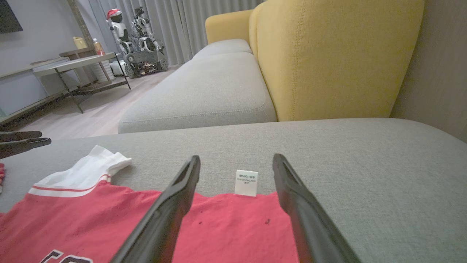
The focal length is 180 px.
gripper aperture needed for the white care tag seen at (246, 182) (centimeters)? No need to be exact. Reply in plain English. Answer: Measured across, the white care tag seen at (246, 182) comes to 3 cm.
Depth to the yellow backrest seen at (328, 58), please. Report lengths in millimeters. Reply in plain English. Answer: From the lens, the yellow backrest seen at (328, 58) is about 416 mm away.
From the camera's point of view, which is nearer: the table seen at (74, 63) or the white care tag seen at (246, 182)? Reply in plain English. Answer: Between the table seen at (74, 63) and the white care tag seen at (246, 182), the lens is nearest to the white care tag.
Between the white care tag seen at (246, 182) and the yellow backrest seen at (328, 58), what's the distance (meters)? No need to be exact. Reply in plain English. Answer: The white care tag seen at (246, 182) and the yellow backrest seen at (328, 58) sit about 0.38 m from each other.
